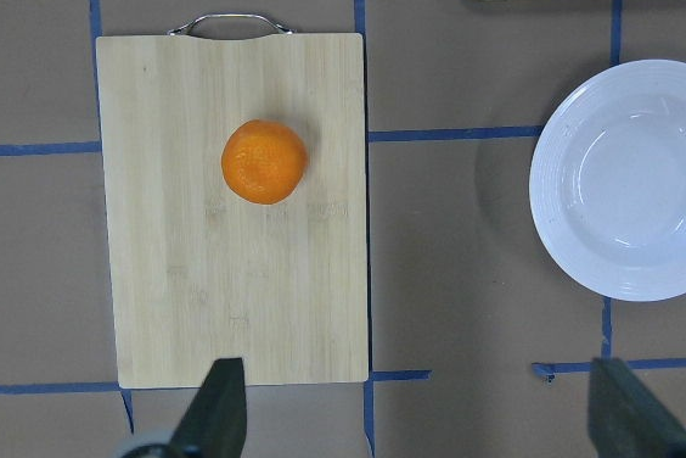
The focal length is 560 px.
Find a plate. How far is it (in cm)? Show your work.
Location: (639, 172)
Opposite edges: (637, 61), (637, 300)
Apparent size = 300 - 61 = 239 px
Real size ≈ 22.1 cm
Distance from the camera = focal length · real size / apparent size = 560 · 22.1 / 239 = 51.8 cm
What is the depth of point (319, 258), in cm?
53.9
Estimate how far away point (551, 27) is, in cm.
52.7
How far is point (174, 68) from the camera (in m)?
0.515
